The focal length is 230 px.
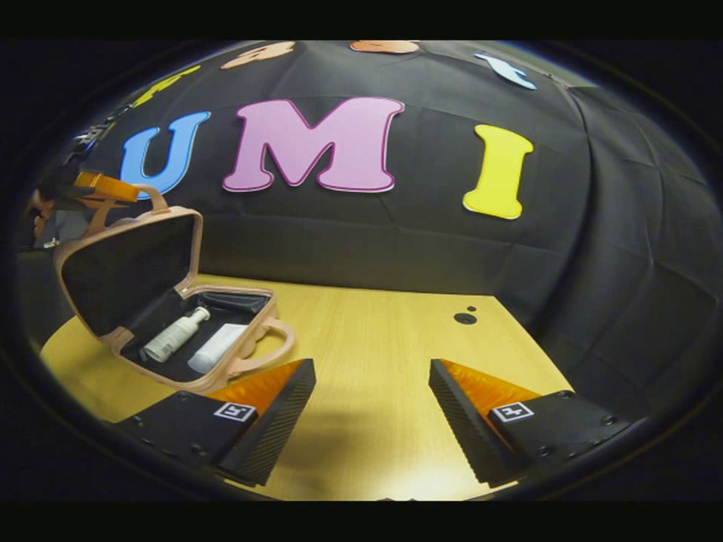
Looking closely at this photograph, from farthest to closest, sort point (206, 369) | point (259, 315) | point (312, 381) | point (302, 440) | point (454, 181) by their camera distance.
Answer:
point (454, 181) → point (259, 315) → point (206, 369) → point (302, 440) → point (312, 381)

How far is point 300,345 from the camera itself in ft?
1.21

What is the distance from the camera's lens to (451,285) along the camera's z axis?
1.947ft

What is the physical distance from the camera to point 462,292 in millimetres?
603

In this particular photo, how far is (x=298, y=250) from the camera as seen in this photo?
0.54m

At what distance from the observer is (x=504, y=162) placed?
405 mm

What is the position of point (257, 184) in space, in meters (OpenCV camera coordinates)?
(-0.237, -0.229, 0.443)

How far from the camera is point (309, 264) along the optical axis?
56.5 cm

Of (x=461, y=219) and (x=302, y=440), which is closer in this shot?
(x=302, y=440)

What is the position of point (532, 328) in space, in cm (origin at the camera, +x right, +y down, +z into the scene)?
(61.0, 21.7, 60.5)

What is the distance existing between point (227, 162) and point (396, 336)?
1.978 feet

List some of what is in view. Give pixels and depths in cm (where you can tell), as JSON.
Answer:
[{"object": "pale pink suitcase", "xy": [187, 376]}, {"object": "white pump bottle", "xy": [176, 335]}, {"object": "wooden table", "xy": [383, 339], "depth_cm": 40.7}, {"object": "white tube", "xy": [218, 348], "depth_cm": 28.4}]

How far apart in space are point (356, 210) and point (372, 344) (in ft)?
1.04

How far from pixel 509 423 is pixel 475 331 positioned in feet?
1.47

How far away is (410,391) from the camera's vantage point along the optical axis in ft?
0.92

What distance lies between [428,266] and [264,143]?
0.53m

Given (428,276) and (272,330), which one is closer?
(272,330)

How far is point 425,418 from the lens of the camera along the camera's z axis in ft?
0.74
